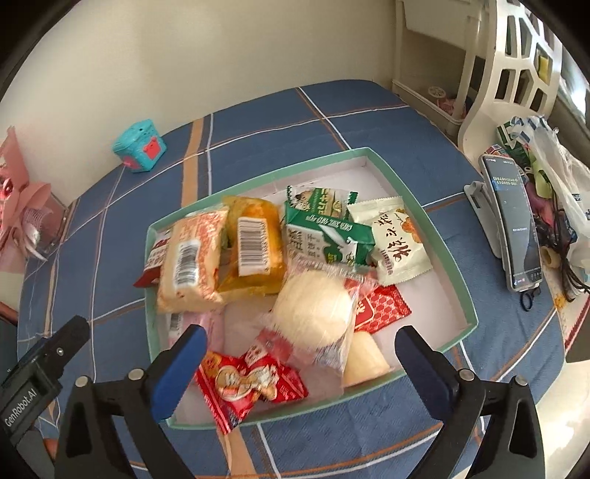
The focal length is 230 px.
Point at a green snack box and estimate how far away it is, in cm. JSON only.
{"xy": [332, 240], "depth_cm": 17.3}
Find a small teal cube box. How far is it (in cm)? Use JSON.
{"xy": [140, 147], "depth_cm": 29.5}
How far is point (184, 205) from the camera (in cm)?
27.5
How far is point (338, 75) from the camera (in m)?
0.387
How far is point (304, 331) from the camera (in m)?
0.139
